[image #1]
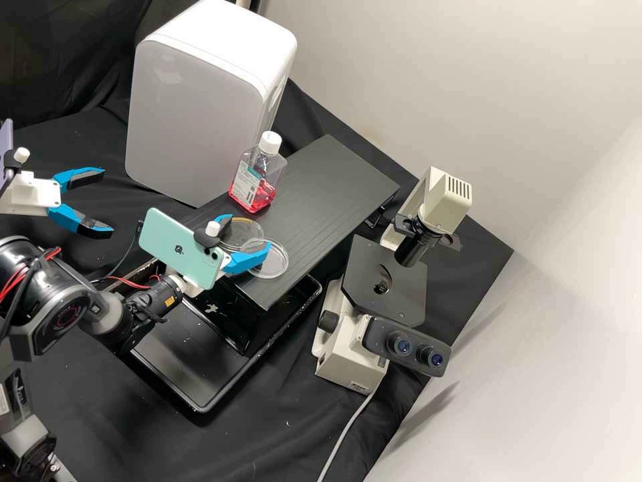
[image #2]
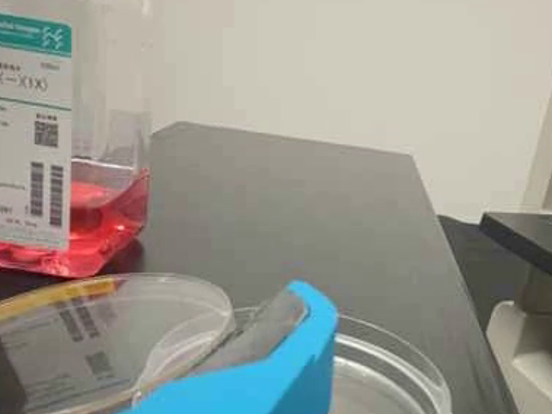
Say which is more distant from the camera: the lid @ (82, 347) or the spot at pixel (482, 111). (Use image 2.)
the spot at pixel (482, 111)

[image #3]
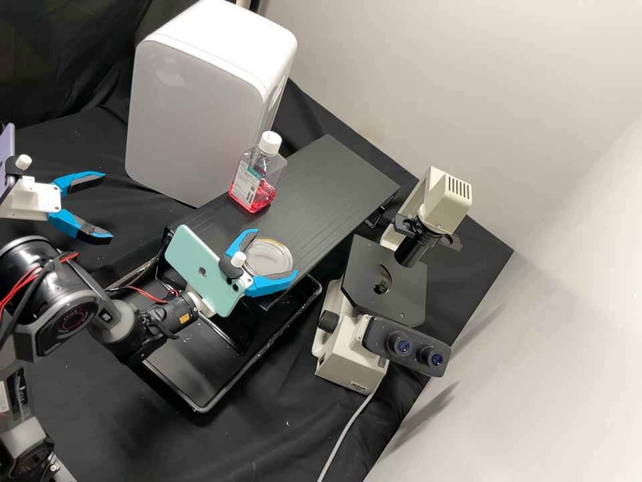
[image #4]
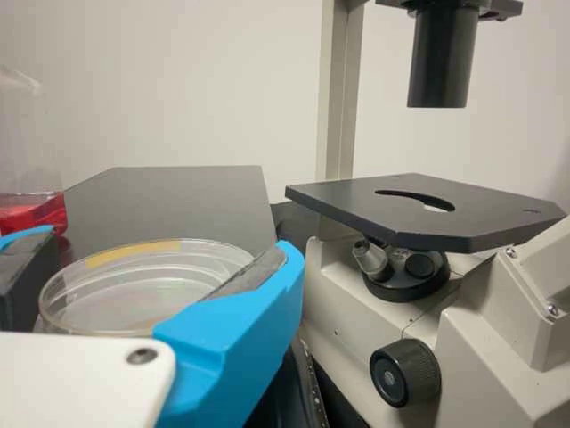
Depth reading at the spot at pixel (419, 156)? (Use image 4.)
roughly 1.060 meters

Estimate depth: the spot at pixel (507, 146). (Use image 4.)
roughly 0.933 meters

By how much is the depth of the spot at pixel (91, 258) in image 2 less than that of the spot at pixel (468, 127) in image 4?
0.716 meters

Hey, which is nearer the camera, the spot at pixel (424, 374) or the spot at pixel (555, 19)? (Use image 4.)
the spot at pixel (424, 374)

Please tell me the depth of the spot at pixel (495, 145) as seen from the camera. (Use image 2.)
roughly 1.015 meters

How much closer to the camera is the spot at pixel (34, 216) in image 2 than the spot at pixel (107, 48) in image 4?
0.645 meters

